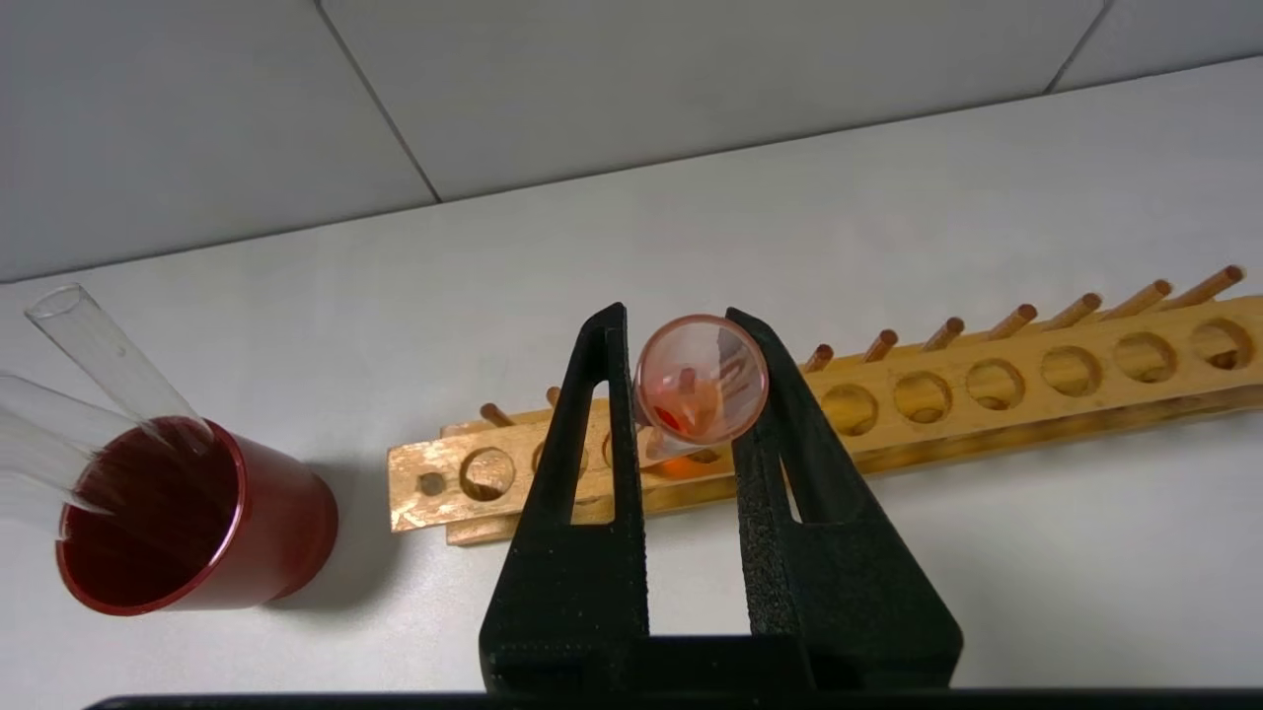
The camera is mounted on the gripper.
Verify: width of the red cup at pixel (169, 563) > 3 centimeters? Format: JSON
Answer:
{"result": true}
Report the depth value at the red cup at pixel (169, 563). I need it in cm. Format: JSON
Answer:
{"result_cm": 30.0}
